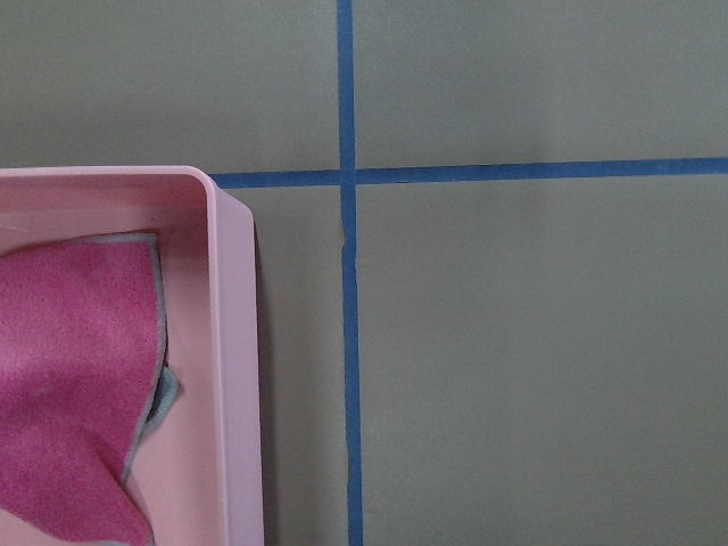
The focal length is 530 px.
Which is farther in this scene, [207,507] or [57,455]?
[207,507]

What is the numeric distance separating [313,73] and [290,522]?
0.304m

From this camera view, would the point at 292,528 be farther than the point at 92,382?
Yes

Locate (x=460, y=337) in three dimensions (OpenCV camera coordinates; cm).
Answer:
(6.3, 4.4, 35.0)

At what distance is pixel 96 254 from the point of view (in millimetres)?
351

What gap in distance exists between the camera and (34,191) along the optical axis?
11.77 inches

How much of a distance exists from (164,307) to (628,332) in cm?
31.0

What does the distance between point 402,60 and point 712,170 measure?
0.211 meters

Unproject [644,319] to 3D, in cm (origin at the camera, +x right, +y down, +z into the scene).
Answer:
(18.2, 3.1, 34.3)

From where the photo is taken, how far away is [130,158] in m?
0.355

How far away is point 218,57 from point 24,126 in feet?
0.468

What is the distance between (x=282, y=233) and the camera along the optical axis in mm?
352

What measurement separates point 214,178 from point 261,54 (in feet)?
0.286

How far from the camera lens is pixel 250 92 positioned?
1.143 feet

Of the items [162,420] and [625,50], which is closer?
[625,50]

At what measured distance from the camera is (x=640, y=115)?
0.336 meters

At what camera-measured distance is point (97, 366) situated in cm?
33.5

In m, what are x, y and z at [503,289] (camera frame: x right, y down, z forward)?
(0.091, 0.012, 0.347)

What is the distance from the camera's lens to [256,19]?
346 millimetres

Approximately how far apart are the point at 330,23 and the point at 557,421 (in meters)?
0.302

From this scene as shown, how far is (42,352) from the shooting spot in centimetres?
32.9
